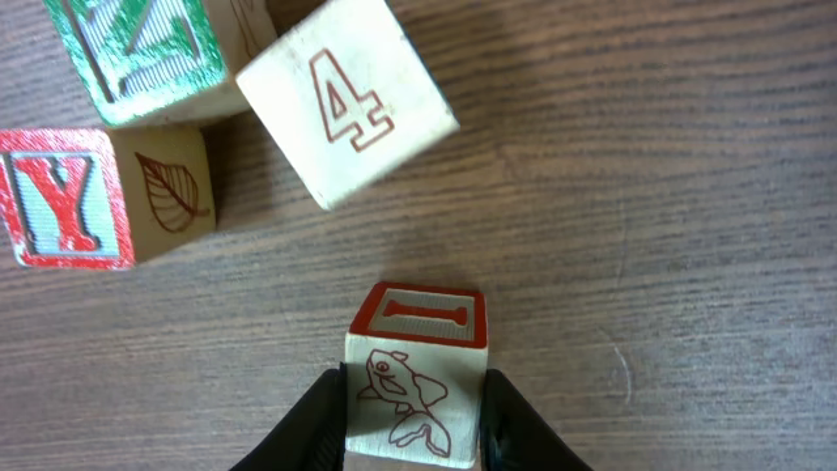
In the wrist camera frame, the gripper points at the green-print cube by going up.
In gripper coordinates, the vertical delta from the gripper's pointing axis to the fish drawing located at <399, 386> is 4 millimetres up.
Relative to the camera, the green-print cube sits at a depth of 77 millimetres.
